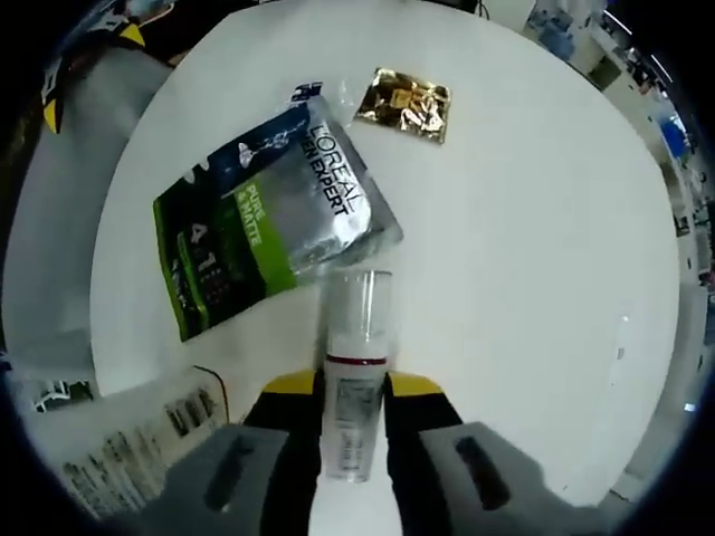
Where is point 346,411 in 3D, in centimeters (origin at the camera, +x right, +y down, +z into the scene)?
(-0.4, 6.6, 9.3)

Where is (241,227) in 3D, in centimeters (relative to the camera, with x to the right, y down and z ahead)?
(-6.8, -2.4, 12.8)

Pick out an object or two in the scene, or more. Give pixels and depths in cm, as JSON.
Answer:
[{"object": "white table", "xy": [536, 257], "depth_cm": 12.5}, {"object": "small gold foil sachet", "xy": [404, 104], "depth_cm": 13.7}, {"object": "slim white bottle", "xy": [355, 369], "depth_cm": 9.4}]

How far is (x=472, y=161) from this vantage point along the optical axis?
133 millimetres

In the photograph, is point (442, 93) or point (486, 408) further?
point (442, 93)

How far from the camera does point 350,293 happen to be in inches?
3.92

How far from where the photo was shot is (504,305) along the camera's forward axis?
123 millimetres

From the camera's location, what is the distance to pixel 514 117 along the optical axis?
137 millimetres

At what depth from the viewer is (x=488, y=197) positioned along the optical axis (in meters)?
0.130

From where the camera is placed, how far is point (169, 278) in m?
0.128

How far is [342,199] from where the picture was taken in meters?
0.129

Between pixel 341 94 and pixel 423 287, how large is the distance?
148 millimetres

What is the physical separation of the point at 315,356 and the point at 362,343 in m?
0.041

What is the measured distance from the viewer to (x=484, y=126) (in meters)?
0.136

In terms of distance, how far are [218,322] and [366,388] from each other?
95mm
